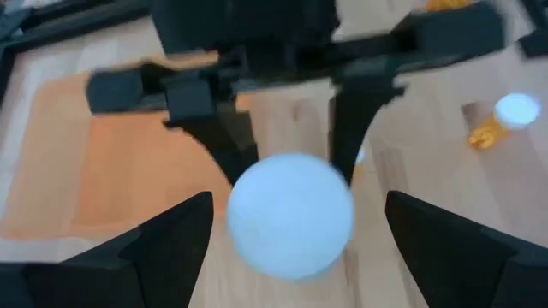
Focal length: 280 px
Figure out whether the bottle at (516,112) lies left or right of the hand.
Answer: right
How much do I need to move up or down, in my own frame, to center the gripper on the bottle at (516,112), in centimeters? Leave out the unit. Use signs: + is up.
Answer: 1.7
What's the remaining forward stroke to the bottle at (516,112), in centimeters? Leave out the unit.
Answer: 10.4
